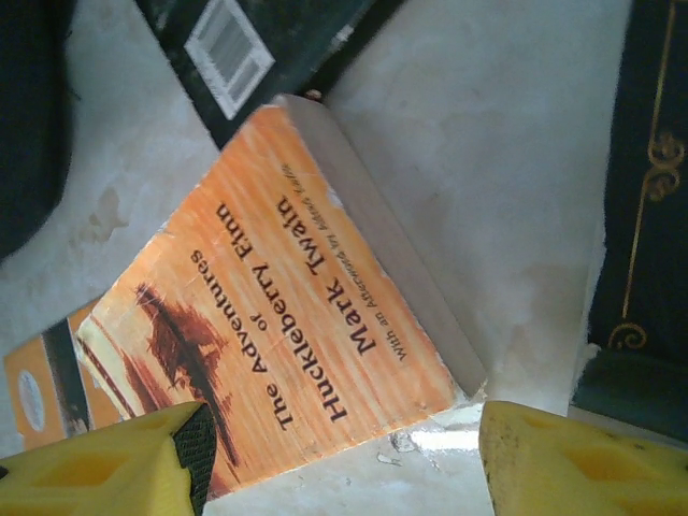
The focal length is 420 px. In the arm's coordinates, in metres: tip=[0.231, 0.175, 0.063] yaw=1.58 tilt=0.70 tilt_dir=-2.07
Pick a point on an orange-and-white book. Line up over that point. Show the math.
Orange-and-white book: at (43, 387)
Going straight down, the gripper lands at: (412, 376)
Offset right in the image ≈ -0.311 m
Offset up in the image ≈ -0.087 m
Image right, in the arm's axes = (cos(yaw), sin(yaw)) = (cos(1.58), sin(1.58)) = (-0.009, 1.000)
Image up, in the arm's axes = (-sin(yaw), cos(yaw)) = (-1.000, -0.009)
Move = offset right * image right + offset up * image up = -0.311 * (-0.009, 1.000) + (-0.087) * (-1.000, -0.009) = (0.090, -0.310) m
Goal = tip + move = (0.231, 0.175) + (0.090, -0.310) = (0.321, -0.135) m
Distance to move = sqrt(0.090^2 + (-0.310)^2) = 0.323 m
Lined up before moving (within 0.02 m)? 0.323 >= 0.02, so no
